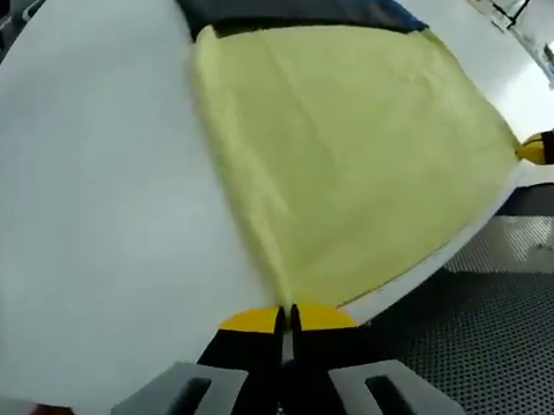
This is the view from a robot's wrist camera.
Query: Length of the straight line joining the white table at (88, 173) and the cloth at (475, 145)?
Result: approx. 344 millimeters
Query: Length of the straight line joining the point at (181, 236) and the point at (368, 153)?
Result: approx. 133 millimeters
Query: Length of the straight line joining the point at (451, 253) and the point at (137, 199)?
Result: approx. 220 millimeters
